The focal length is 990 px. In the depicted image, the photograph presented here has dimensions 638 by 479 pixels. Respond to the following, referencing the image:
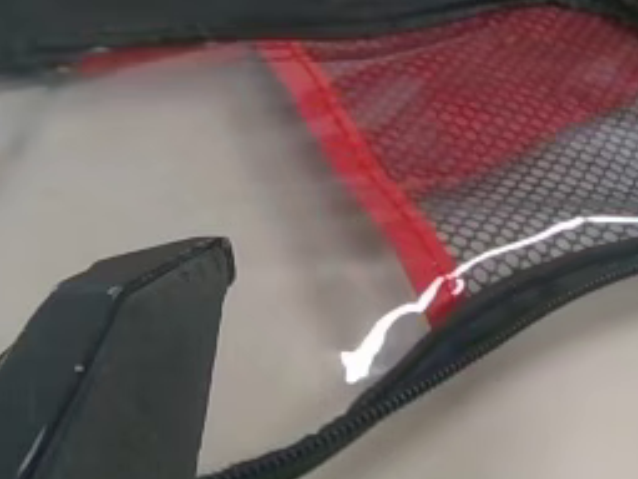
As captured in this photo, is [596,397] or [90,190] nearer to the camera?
[596,397]

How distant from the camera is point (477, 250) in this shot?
243mm

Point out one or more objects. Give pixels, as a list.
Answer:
- mesh pocket (529, 145)

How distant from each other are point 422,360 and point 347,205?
2.48 inches

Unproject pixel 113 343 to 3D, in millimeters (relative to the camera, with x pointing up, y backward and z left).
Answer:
(-8, -76, 15)

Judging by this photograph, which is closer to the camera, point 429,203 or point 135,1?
point 429,203

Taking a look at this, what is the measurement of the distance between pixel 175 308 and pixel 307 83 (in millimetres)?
199

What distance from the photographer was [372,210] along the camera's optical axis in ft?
0.840

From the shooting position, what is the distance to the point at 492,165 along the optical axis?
0.263 m

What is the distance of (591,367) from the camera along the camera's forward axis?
221 millimetres

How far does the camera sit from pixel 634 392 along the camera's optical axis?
21.6 centimetres

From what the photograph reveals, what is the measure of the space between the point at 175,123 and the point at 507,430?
0.455ft

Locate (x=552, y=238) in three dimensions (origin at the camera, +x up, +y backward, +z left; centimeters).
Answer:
(0.0, -24.4, -5.8)

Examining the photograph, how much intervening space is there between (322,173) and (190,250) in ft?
0.578

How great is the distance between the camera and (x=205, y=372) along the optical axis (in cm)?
10.2

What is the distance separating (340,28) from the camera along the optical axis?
12.06 inches

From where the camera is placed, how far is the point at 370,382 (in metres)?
0.226
